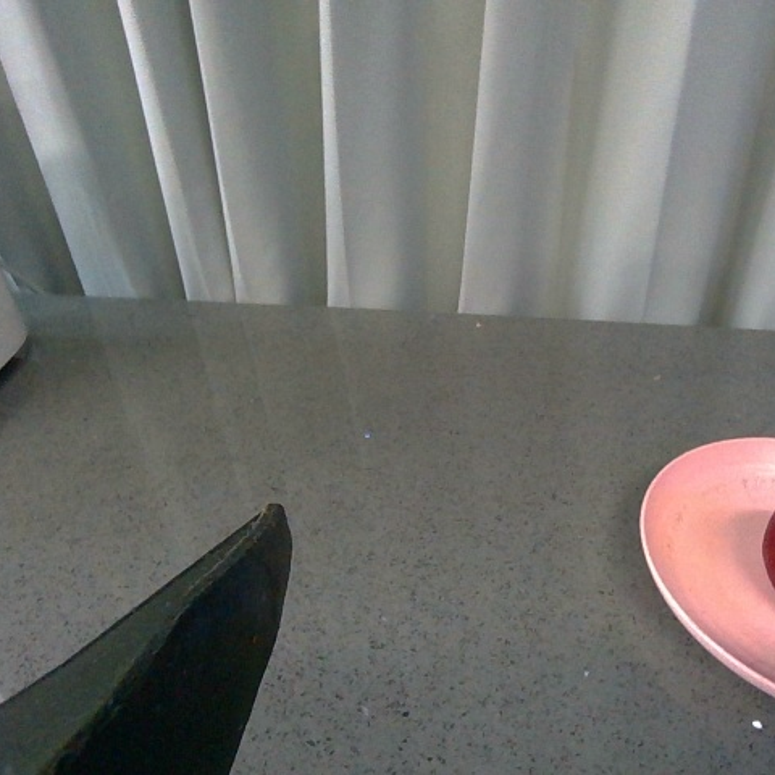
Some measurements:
### Which way should the plate at (x=707, y=507) slide to reach the farther side edge of the photo, left or right?
Left

### When adding a border on one side to centre the plate at (x=707, y=507), which side is left without a border, right or left?
Left

